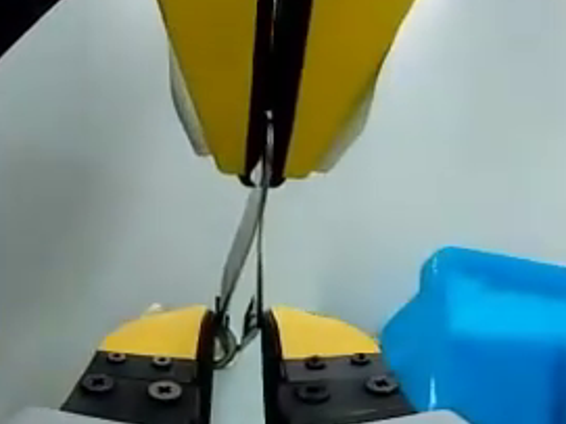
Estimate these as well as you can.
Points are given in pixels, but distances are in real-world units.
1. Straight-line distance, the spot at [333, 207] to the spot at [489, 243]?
Around 3.5 inches.
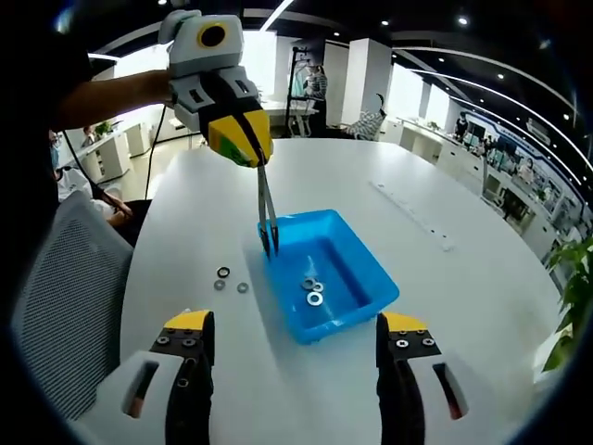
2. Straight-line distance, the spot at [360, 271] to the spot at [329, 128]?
Around 96.5 inches.
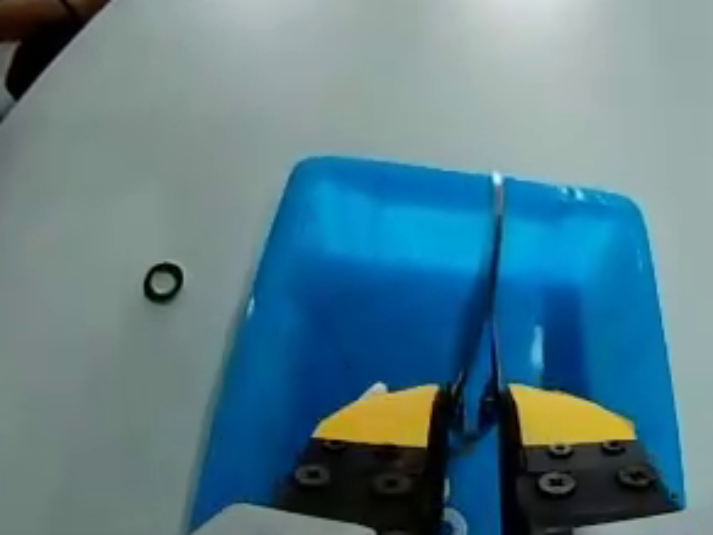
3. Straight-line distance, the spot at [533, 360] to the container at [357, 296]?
Around 2.8 inches.
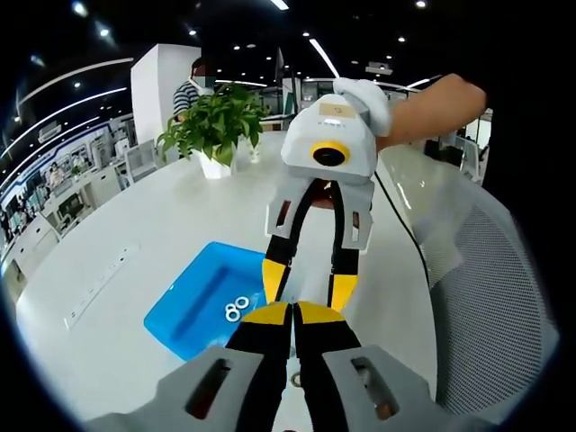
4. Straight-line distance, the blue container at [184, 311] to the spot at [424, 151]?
Around 220.7 inches.
